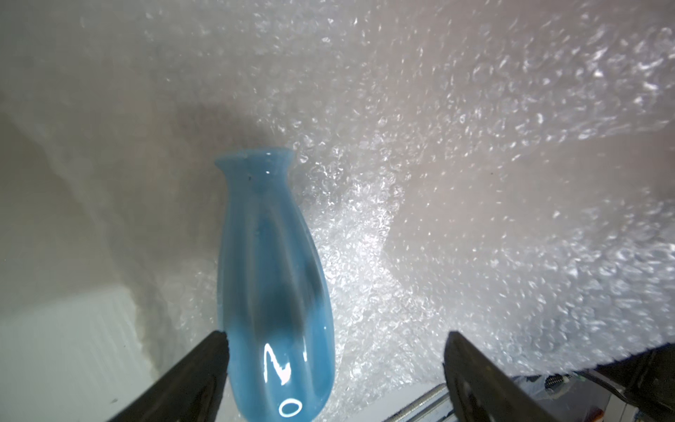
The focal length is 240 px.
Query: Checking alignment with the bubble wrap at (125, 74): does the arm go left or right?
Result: Left.
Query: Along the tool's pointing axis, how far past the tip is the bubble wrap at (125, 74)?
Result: 0.057 m.
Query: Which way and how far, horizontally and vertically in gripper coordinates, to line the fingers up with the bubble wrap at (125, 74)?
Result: 0.094 m left / 0.091 m up.
